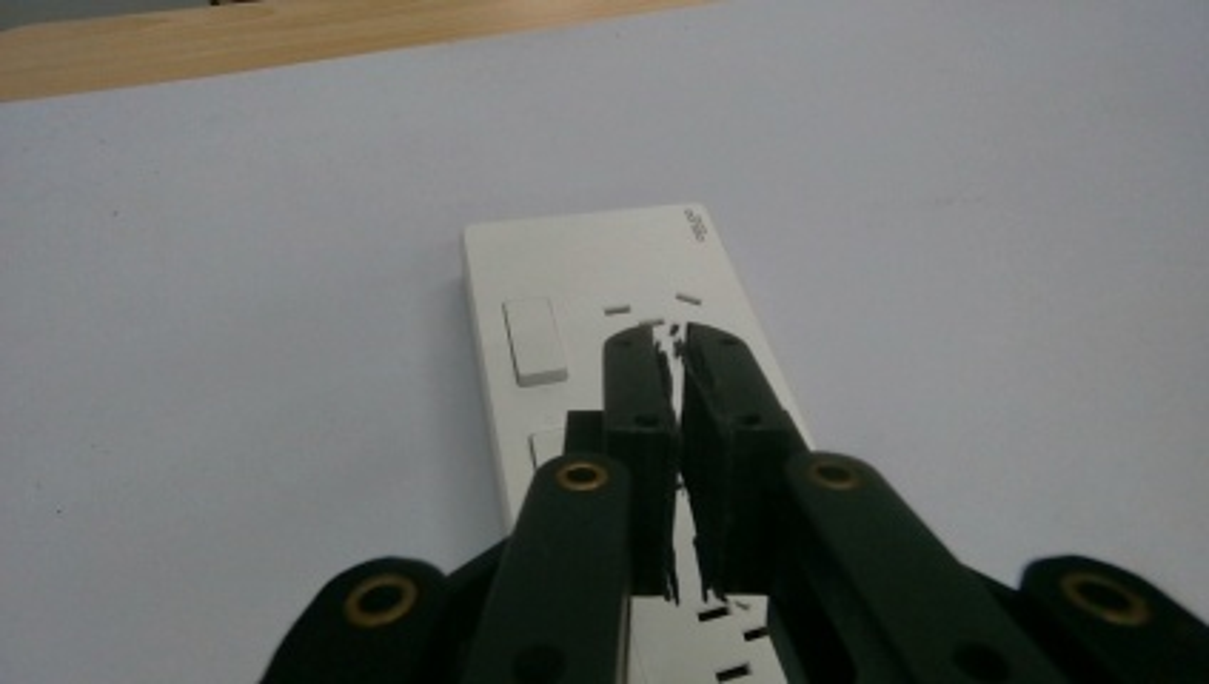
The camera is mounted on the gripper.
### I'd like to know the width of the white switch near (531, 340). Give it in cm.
About 1.4 cm

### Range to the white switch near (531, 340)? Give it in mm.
About 176 mm

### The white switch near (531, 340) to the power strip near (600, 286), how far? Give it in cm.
About 3.0 cm

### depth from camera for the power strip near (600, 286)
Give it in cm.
About 19.2 cm

